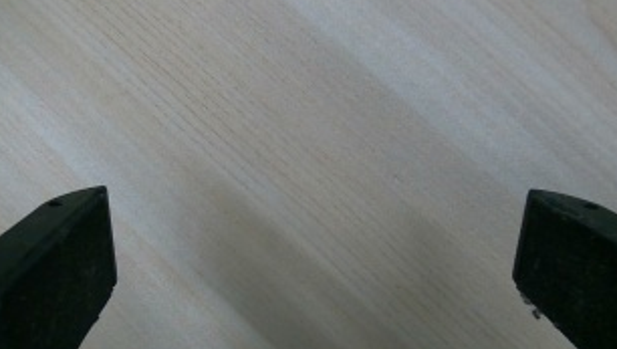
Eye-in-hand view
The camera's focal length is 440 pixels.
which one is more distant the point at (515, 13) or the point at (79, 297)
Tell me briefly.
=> The point at (515, 13), by depth.
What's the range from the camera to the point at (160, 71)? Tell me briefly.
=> Looks like 13.0 centimetres.
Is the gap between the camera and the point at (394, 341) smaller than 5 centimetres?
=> no
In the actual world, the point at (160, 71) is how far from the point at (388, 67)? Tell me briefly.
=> My estimate is 6.8 centimetres.
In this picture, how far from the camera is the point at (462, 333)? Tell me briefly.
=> Depth: 12.2 centimetres.
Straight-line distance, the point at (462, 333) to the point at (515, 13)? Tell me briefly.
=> Close to 9.2 centimetres.
